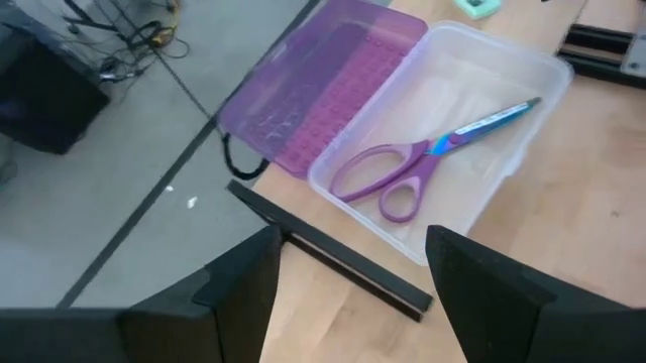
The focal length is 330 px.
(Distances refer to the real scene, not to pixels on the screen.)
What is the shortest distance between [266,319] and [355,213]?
6.76 inches

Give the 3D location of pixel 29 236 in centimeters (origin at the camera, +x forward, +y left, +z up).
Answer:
(173.4, 158.6, -27.8)

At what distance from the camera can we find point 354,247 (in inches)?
11.12

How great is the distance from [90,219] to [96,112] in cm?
74.1

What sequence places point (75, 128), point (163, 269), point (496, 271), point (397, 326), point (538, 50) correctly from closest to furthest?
point (496, 271) → point (538, 50) → point (397, 326) → point (163, 269) → point (75, 128)

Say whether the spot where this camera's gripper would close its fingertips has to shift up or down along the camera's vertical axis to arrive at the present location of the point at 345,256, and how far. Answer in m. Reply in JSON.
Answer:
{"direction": "down", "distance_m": 0.036}

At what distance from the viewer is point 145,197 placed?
1.661 meters

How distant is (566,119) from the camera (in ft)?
1.453

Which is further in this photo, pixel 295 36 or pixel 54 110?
pixel 54 110

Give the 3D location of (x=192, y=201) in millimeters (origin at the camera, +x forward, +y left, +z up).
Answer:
(1576, 644, -80)

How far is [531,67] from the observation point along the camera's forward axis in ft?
0.949

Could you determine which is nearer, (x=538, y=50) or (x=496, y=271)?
(x=496, y=271)

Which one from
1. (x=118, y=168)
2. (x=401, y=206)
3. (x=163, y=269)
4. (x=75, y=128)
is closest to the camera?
(x=401, y=206)

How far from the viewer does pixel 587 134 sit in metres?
0.427

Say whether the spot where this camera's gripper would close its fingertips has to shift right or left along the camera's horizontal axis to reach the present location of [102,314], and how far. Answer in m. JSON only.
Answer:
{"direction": "left", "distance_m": 0.035}

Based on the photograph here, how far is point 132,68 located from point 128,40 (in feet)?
0.742

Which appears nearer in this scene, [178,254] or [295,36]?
[295,36]

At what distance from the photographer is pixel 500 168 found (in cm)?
27.2

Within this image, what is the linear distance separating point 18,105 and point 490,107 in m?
2.237

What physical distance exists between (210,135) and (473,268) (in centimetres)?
181.0

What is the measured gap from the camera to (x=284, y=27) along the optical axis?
6.588ft

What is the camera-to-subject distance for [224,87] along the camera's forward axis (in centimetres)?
190.6

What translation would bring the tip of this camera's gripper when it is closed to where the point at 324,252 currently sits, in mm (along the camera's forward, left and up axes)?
(154, 11, -36)

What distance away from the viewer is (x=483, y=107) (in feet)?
0.997

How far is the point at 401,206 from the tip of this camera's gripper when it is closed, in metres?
0.178

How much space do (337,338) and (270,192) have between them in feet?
0.656

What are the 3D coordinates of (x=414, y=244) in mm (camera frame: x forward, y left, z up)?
(258, -70, -47)
